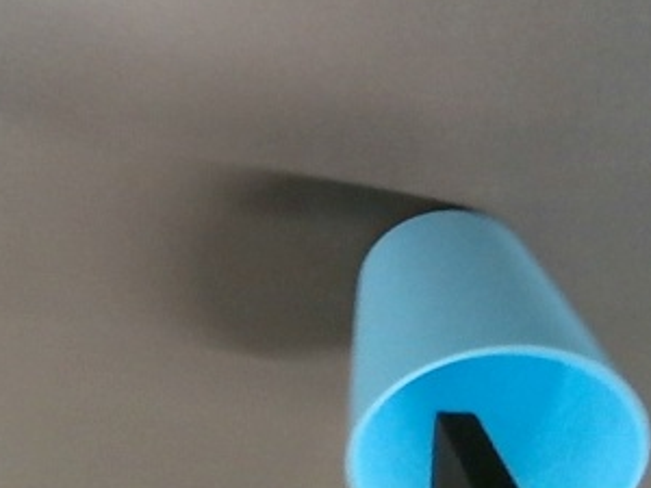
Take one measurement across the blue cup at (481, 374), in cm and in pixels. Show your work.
True size ≈ 6.7 cm
Edge pixels: (350, 403), (600, 348)
Size in pixels = sqrt((600 - 350)^2 + (403 - 348)^2) = 256 px
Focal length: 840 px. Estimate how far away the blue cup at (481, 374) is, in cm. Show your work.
Depth = focal length * true size / size in pixels = 840 * 6.7 / 256 = 22.0 cm
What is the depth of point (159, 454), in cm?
33.2
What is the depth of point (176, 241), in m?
0.29
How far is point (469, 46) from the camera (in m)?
0.25
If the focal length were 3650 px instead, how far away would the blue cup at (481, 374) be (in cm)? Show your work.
Depth = focal length * true size / size in pixels = 3650 * 6.7 / 256 = 95.5 cm
